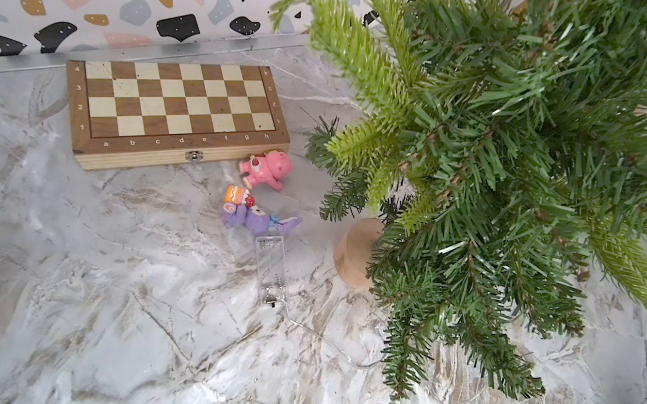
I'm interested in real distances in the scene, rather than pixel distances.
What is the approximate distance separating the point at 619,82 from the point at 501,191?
7.0cm

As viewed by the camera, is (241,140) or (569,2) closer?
(569,2)

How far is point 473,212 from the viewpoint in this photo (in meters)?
0.21

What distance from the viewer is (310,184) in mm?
460

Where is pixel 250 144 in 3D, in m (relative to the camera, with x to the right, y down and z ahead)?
(-0.091, -0.064, 0.423)

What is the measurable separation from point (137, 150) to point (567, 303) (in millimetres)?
418

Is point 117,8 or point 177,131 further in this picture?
point 117,8

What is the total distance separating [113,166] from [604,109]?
43.4cm

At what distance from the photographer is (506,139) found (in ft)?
0.53

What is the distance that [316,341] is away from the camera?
1.198 ft

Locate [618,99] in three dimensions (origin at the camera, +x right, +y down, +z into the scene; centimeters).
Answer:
(14.2, -4.5, 16.3)

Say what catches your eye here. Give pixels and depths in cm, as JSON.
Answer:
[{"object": "battery case", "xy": [270, 266], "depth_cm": 39.0}, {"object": "toy figures", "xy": [250, 220], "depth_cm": 38.5}]

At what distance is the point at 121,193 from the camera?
380mm

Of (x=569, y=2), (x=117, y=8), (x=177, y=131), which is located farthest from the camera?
(x=117, y=8)

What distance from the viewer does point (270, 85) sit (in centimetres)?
47.1

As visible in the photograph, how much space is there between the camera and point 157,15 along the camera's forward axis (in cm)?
47.4

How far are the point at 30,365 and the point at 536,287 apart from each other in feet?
1.38

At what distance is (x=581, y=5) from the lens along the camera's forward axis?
0.15 m
